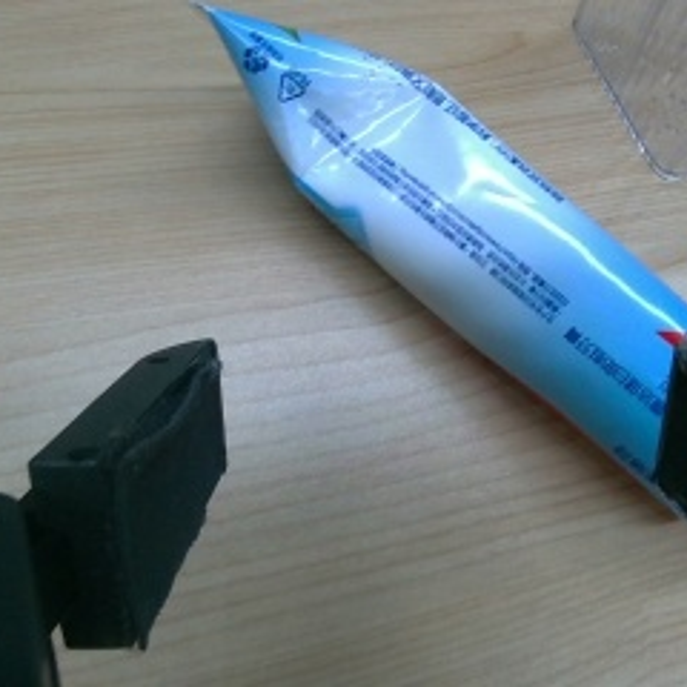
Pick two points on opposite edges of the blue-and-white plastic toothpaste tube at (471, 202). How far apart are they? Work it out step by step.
Actual size ≈ 4.3 cm
Opposite edges: (400, 283), (514, 154)
Apparent size = √((514 - 400)² + (283 - 154)²) = 172 px
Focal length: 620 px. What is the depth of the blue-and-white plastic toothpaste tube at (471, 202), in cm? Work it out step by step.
Distance from the camera = focal length · actual size / apparent size = 620 · 4.3 / 172 = 15.5 cm
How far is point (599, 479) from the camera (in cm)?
16.2
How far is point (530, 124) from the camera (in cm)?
21.1
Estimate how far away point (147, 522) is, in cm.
7.2
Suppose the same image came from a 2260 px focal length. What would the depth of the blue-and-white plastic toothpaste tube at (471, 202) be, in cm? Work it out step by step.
Distance from the camera = focal length · actual size / apparent size = 2260 · 4.3 / 172 = 56.5 cm
